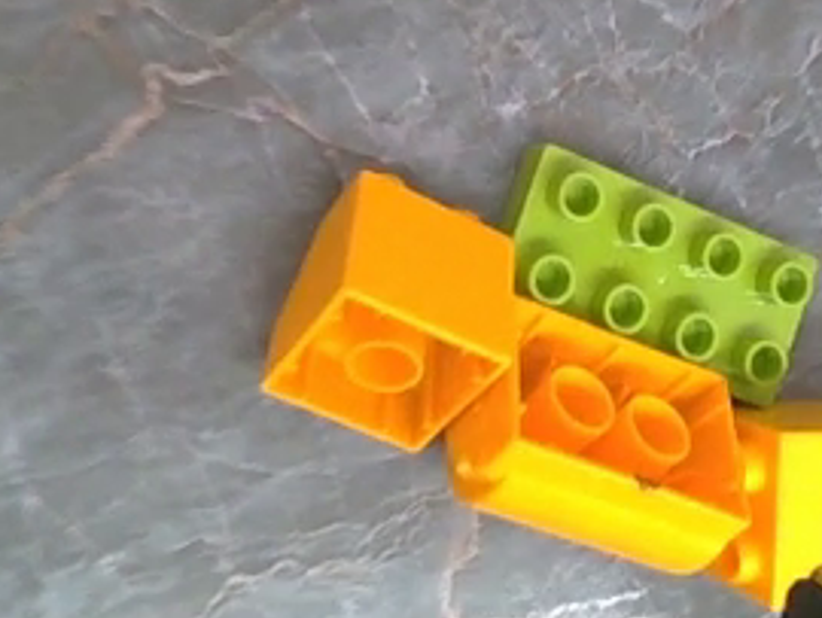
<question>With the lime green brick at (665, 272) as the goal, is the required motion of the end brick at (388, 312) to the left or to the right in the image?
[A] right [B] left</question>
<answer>[A] right</answer>
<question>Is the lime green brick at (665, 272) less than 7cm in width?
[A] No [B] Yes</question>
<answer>[B] Yes</answer>
